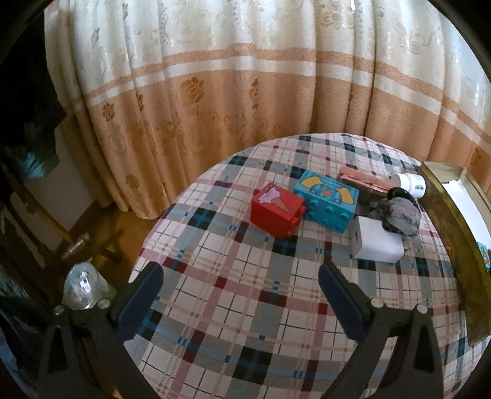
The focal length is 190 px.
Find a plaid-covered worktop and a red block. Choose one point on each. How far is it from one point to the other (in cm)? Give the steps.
Plaid-covered worktop: pixel (245, 322), depth ~ 11.5 cm
Red block: pixel (276, 210), depth ~ 15.4 cm
Gap across the image ~ 8.3 cm
Depth gap = 15.4 - 11.5 = 3.9 cm
Total distance = sqrt(gap across the image**2 + depth gap**2) = sqrt(8.3**2 + 3.9**2) = 9.2 cm
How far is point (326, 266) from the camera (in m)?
0.096
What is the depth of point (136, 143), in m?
0.641
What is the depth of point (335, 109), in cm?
33.6
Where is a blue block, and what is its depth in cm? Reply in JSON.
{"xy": [328, 199], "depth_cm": 15.9}
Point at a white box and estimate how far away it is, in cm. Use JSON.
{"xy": [376, 242], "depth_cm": 13.1}
